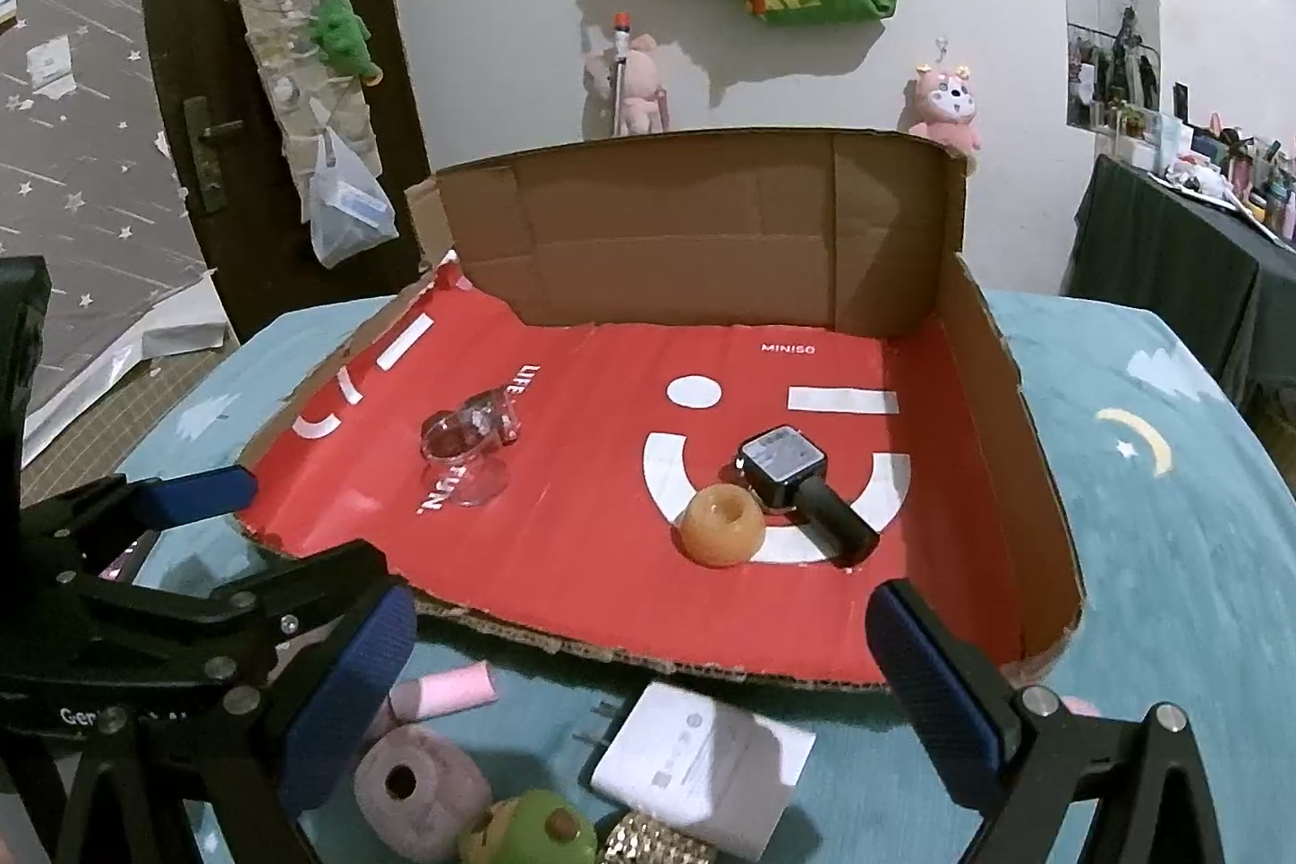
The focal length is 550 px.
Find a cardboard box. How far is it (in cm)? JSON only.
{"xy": [807, 227], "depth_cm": 31.6}
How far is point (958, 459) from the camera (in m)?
0.227
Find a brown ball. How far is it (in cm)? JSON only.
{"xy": [723, 523], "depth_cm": 22.2}
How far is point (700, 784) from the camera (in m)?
0.136
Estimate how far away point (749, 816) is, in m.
0.126
